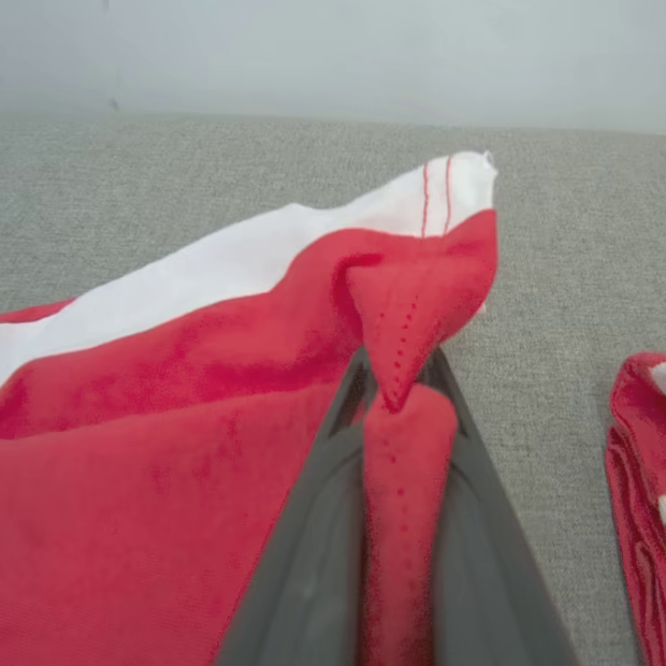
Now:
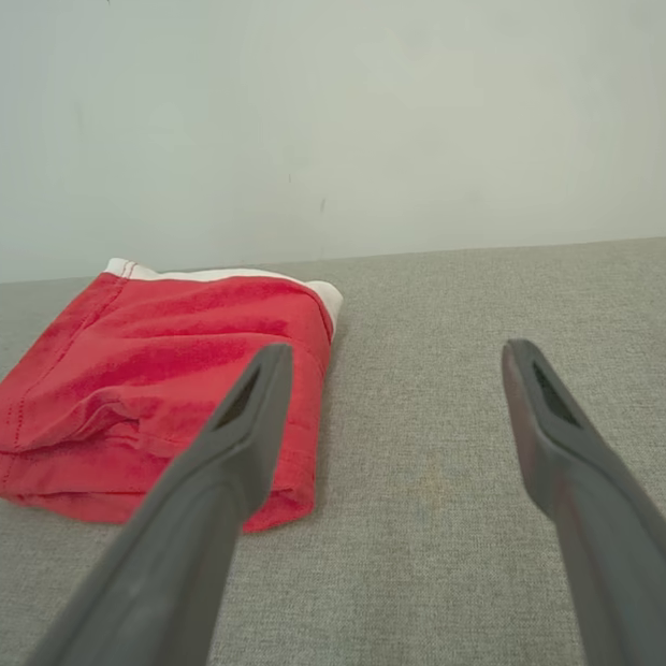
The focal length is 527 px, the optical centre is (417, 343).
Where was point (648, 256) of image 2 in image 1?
[575, 193]
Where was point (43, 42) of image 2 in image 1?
out of view
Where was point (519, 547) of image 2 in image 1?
out of view
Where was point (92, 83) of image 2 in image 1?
out of view
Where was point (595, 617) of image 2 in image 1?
on the gripper
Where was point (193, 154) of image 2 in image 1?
out of view
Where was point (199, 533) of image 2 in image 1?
on the gripper
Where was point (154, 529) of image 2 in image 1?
on the gripper
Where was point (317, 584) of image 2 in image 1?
out of view
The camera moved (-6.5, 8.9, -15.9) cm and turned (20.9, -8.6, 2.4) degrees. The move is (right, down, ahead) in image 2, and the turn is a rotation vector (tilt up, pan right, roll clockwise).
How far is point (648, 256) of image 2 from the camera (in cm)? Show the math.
Same point in image 1: (575, 193)
Lens distortion: small
Corrected for the turn = (575, 193) rotated by (-20.9, 8.6, -2.4) degrees = (656, 378)
Parallax in y = 378 - 256 = 122 px
Pixels from centre = 378 - 343 = 35 px
Depth = (focal length × move down - pixels from centre × move ahead) / parallax = (527 × 8.9 - 35 × (-15.9)) / 122 = (4690.3 - (-556.5)) / 122 = 5246.8 / 122 = 43.0 cm
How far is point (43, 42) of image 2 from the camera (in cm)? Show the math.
Same point in image 1: out of view, so can't triangulate
Depth by eye ≈ 56.1 cm
